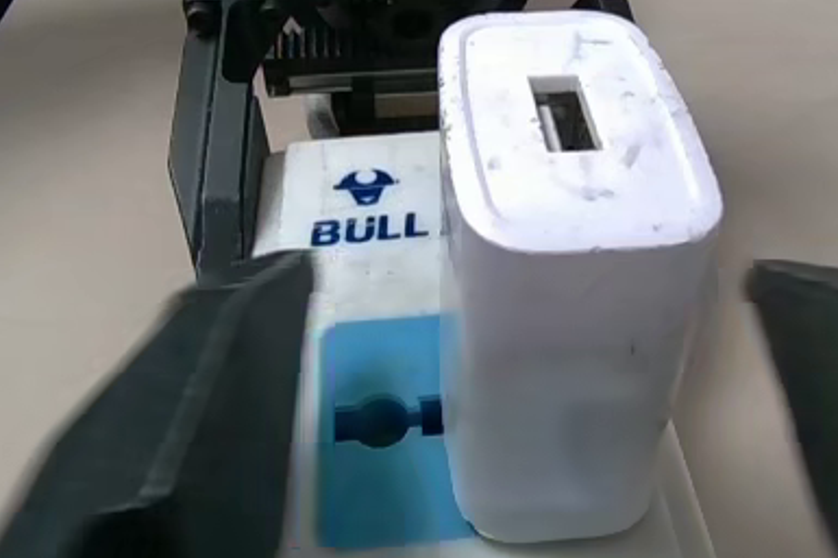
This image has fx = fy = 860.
Question: width of the small white rounded charger?
Answer: Just about 0.027 m.

Question: Depth to the small white rounded charger, please.
Answer: I'd say 0.089 m.

